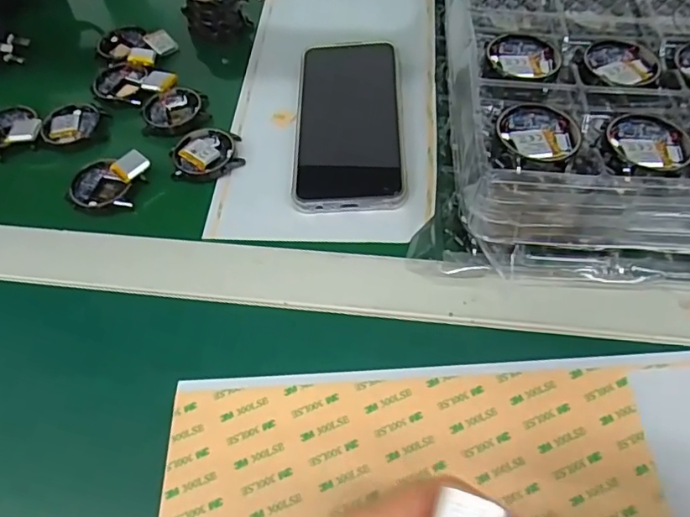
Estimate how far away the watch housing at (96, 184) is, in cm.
38.7
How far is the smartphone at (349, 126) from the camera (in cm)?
40.4
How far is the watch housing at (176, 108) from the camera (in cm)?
42.9
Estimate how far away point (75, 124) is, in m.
0.423
